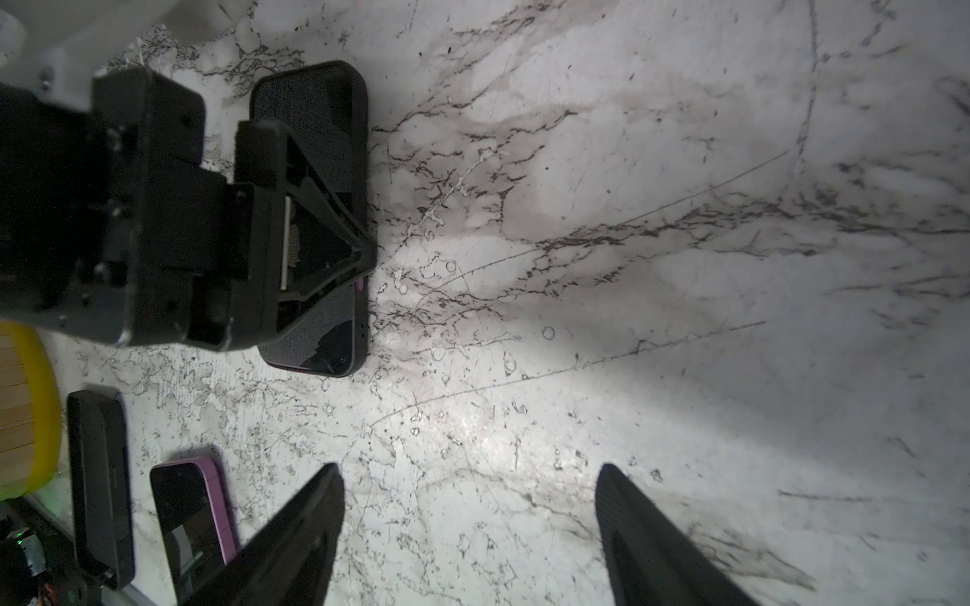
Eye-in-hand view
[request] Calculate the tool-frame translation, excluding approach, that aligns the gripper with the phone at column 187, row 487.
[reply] 192 mm to the left and 129 mm down
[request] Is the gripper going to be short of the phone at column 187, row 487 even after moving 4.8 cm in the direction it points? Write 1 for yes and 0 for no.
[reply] 1
